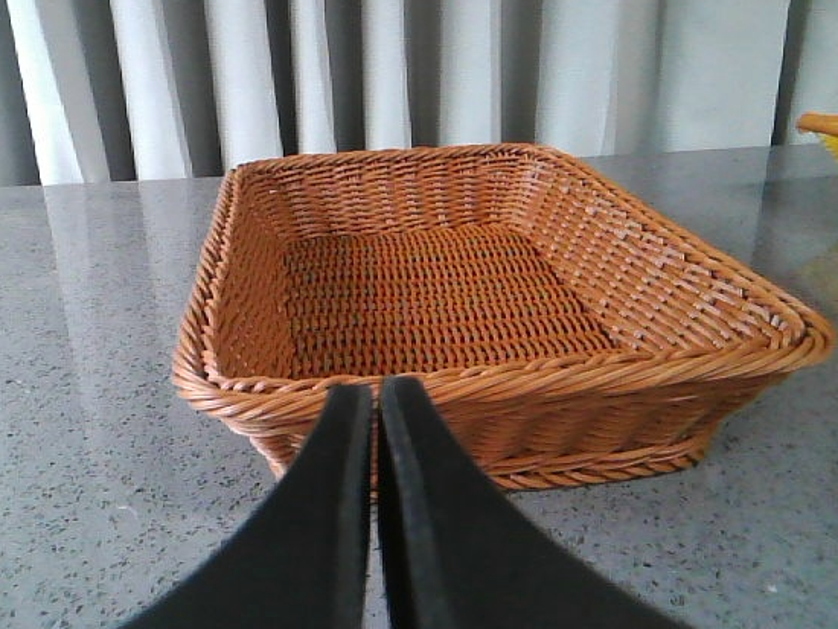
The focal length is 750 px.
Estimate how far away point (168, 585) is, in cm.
25.5
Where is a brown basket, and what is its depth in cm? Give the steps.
Pixel: (753, 323)
Endpoints: (193, 297), (833, 334)
Apparent size = √((833 - 193)² + (334 - 297)²) = 641 px
Actual size ≈ 24.7 cm
Distance = focal length · actual size / apparent size = 750 · 24.7 / 641 = 28.9 cm
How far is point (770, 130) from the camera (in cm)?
78.0
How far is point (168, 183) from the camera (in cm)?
74.5
